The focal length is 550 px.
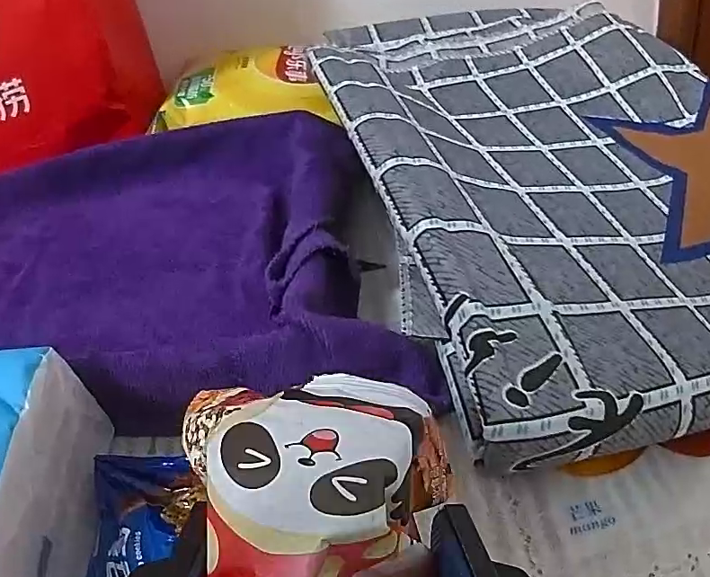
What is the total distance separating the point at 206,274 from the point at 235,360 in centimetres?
9.6

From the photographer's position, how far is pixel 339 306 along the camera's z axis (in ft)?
0.684

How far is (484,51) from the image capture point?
358mm

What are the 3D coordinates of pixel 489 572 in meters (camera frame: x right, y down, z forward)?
(0.023, 0.047, 0.082)

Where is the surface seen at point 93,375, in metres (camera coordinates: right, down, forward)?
(-0.093, 0.029, 0.179)

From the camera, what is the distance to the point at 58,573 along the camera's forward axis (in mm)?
135

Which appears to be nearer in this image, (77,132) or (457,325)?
(457,325)

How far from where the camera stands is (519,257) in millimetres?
204

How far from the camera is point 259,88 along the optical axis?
36.3 cm

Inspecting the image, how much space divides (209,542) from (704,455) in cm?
17.5

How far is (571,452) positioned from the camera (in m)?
0.155

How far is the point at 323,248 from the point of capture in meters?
0.213

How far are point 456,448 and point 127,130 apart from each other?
0.299 meters

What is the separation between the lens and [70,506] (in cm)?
15.2

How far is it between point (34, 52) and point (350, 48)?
210mm

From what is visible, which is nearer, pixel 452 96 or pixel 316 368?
pixel 316 368

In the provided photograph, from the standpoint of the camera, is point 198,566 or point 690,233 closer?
point 198,566
